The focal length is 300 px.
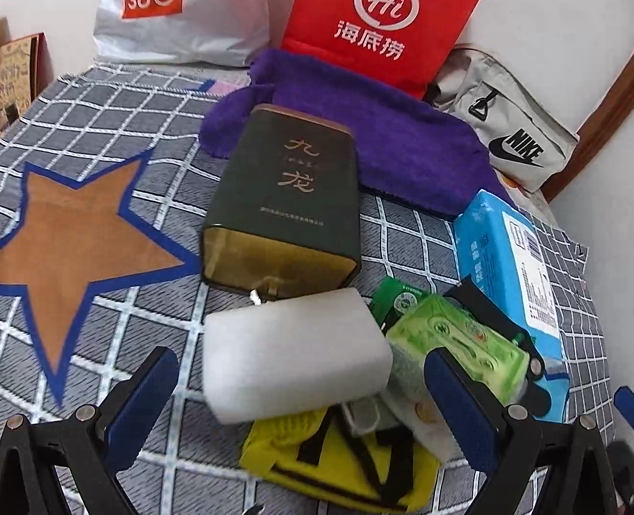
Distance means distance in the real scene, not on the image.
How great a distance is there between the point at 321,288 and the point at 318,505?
0.127 metres

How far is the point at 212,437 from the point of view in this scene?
12.3 cm

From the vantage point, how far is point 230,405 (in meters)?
0.106

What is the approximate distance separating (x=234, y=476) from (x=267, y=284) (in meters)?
0.108

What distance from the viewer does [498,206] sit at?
0.236m

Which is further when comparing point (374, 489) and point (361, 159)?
point (361, 159)

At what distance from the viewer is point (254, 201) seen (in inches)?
5.31

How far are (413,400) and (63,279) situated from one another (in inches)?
8.41

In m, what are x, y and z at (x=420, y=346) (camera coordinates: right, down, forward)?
(0.050, 0.042, 0.130)

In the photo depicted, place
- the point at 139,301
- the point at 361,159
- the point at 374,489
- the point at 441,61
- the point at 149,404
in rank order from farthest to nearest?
the point at 441,61 → the point at 361,159 → the point at 139,301 → the point at 374,489 → the point at 149,404

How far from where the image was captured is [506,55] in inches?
12.51

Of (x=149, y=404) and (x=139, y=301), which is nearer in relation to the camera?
(x=149, y=404)

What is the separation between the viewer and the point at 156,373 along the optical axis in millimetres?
85

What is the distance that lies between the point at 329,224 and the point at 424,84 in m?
0.366

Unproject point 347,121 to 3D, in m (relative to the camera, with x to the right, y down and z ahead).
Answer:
(0.037, -0.159, 0.319)

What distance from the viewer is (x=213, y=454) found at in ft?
0.387

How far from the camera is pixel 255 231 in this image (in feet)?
0.417

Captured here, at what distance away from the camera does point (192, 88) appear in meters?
0.270

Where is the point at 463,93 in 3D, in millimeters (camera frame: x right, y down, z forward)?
(238, -264, 376)

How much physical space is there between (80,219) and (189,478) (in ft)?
0.581

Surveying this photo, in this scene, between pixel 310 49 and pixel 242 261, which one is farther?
pixel 310 49

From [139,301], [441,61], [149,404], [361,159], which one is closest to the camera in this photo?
[149,404]

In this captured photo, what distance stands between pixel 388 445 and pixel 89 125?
0.351 metres
